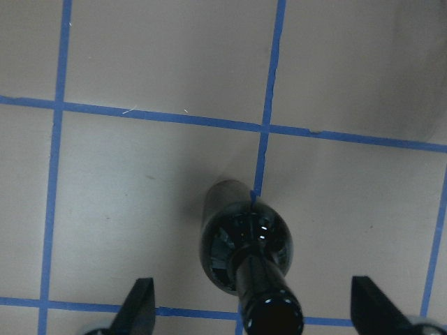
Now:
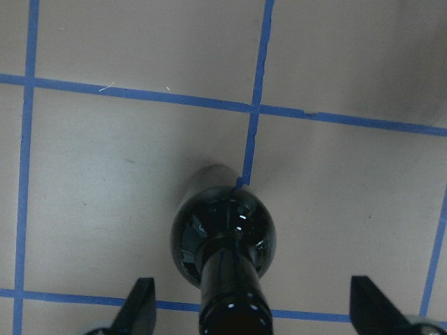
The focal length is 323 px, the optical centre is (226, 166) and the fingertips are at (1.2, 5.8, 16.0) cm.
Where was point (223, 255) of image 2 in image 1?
[252, 261]
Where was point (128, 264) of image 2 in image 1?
[148, 274]
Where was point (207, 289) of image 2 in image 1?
[245, 290]
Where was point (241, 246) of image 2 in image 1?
[265, 252]
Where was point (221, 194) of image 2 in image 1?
[243, 208]
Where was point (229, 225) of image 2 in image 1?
[253, 235]
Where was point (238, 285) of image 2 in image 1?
[270, 284]
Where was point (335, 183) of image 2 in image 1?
[339, 196]
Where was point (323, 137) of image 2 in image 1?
[327, 154]
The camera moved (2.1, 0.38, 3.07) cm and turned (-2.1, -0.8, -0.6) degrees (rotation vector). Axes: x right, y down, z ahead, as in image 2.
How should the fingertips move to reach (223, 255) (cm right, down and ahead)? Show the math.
In image 1: (252, 261)
Lens distortion: small
With the camera's turn undone = (252, 261) rotated by (2.1, 0.8, 0.6) degrees = (255, 249)
Parallax in x = 255 - 223 = 32 px
Pixels from centre = 255 - 226 = 29 px
Depth = (focal length * move right - pixels from centre * move ahead) / parallax = (323 * 2.1 - 29 * 3.07) / 32 = (678.3 - 89.03) / 32 = 589.27 / 32 = 18.4 cm
Right of the camera = (x - centre x) * depth / focal length = (223 - 226) * 18.4 / 323 = -0.2 cm
Down from the camera = (y - centre y) * depth / focal length = (255 - 166) * 18.4 / 323 = 5.1 cm
Offset = (right, down, depth) - fingertips = (-0.2, 5.1, 18.4) - (1.2, 5.8, 16.0) = (-1.4, -0.7, 2.4) cm
Would the fingertips close on that exact spot? no
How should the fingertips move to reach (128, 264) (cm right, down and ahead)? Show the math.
In image 1: (148, 274)
Lens distortion: small
With the camera's turn undone = (148, 274) rotated by (2.1, 0.8, 0.6) degrees = (153, 260)
Parallax in x = 153 - 128 = 25 px
Pixels from centre = 153 - 226 = -73 px
Depth = (focal length * move right - pixels from centre * move ahead) / parallax = (323 * 2.1 - (-73) * 3.07) / 25 = (678.3 - (-224.11)) / 25 = 902.41 / 25 = 36.1 cm
Right of the camera = (x - centre x) * depth / focal length = (128 - 226) * 36.1 / 323 = -11.0 cm
Down from the camera = (y - centre y) * depth / focal length = (264 - 166) * 36.1 / 323 = 11.0 cm
Offset = (right, down, depth) - fingertips = (-11.0, 11.0, 36.1) - (1.2, 5.8, 16.0) = (-12.2, 5.2, 20.1) cm
Would the fingertips close on that exact spot? no
